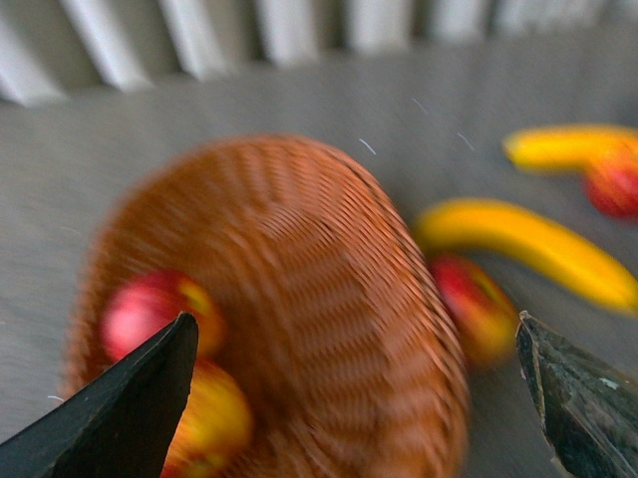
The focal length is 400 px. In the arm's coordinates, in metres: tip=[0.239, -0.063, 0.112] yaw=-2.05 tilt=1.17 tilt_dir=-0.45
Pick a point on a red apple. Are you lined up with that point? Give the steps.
Red apple: at (152, 301)
Where the gripper would land, going straight down: (347, 447)
Offset right in the picture ≈ -0.112 m
Offset up in the picture ≈ 0.069 m
Picture right, in the arm's axes = (cos(yaw), sin(yaw)) = (cos(-2.05), sin(-2.05)) = (-0.461, -0.887)
Picture up, in the arm's axes = (-sin(yaw), cos(yaw)) = (0.887, -0.461)
Move = offset right · picture right + offset up · picture up = -0.112 · (-0.461, -0.887) + 0.069 · (0.887, -0.461) = (0.113, 0.068) m
New position = tip + move = (0.239, -0.063) + (0.113, 0.068) = (0.352, 0.005) m
Length of the move = √(0.113² + 0.068²) = 0.132 m
Lined up (within 0.02 m)? 0.132 ≥ 0.02, so no
